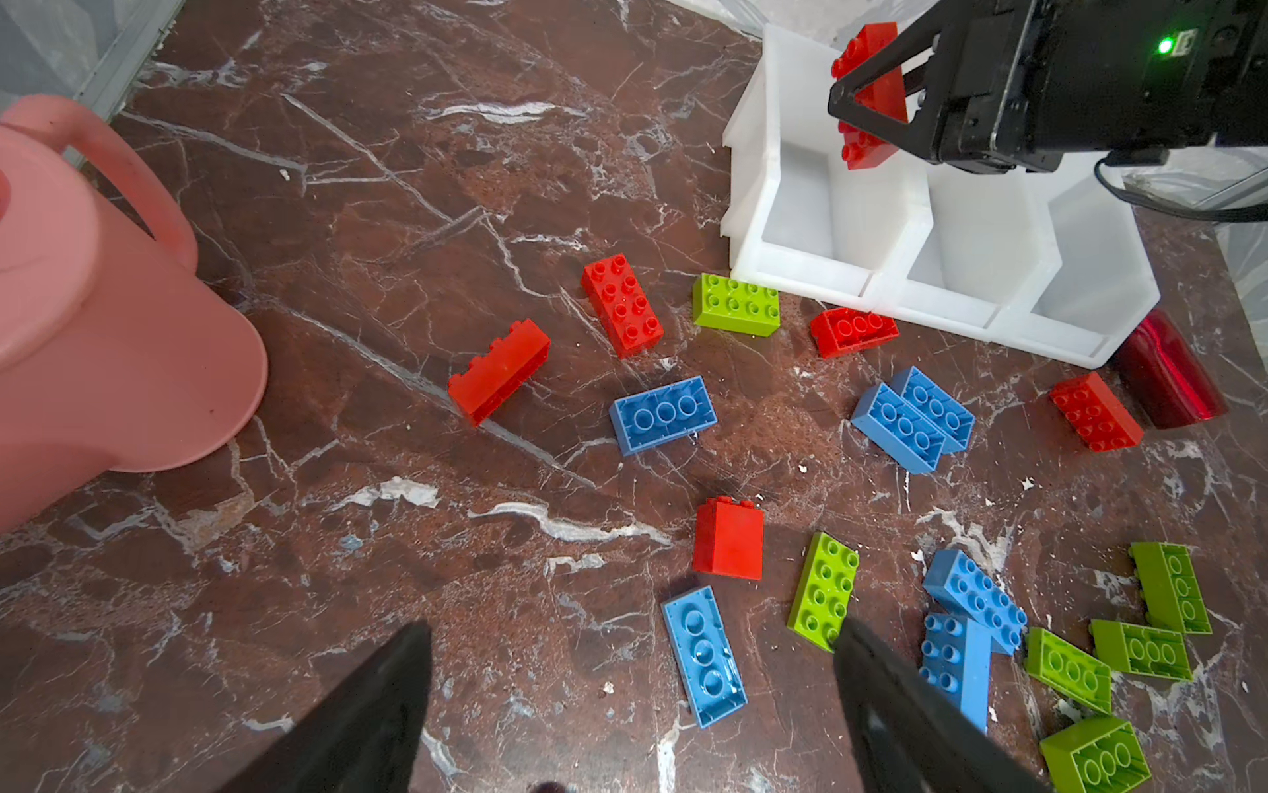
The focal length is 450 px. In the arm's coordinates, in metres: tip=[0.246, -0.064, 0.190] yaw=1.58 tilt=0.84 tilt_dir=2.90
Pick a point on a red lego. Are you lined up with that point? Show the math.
Red lego: at (867, 96)
Where the gripper would land if it went straight down: (545, 598)
Gap right in the image ≈ 0.157 m
Gap up in the image ≈ 0.254 m
Image right, in the arm's axes = (cos(yaw), sin(yaw)) = (cos(1.58), sin(1.58)) = (-0.009, 1.000)
Image up, in the arm's axes = (-sin(yaw), cos(yaw)) = (-1.000, -0.009)
Move = gap right × image right + gap up × image up = 0.157 × (-0.009, 1.000) + 0.254 × (-1.000, -0.009) = (-0.255, 0.155) m
Target = tip + move = (0.246, -0.064) + (-0.255, 0.155) = (-0.009, 0.091) m
Distance to move = √((-0.255)² + 0.155²) = 0.298 m
Lined up (within 0.02 m)? 0.298 ≥ 0.02, so no
